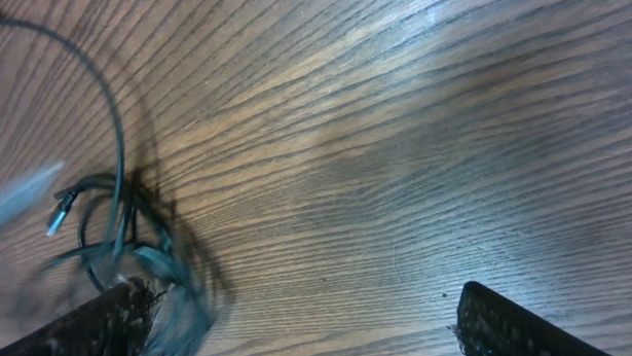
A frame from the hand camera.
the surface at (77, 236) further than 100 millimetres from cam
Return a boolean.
true
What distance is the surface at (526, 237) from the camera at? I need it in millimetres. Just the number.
156
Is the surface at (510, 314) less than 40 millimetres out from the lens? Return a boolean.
false
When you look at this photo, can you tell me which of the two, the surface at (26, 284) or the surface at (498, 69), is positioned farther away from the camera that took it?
surface at (26, 284)
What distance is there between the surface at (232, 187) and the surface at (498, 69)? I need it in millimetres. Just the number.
157
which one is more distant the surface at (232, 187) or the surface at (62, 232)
surface at (62, 232)
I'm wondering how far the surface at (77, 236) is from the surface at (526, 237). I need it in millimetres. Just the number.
353
